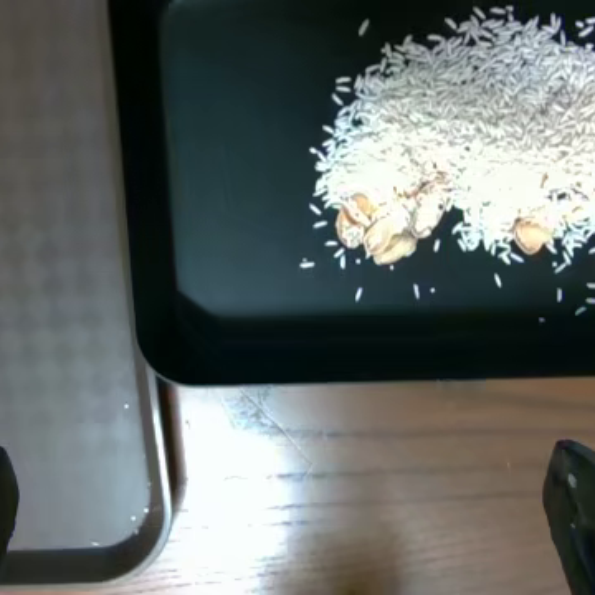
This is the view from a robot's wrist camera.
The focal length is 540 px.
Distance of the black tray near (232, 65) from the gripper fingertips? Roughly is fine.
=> 21 cm.
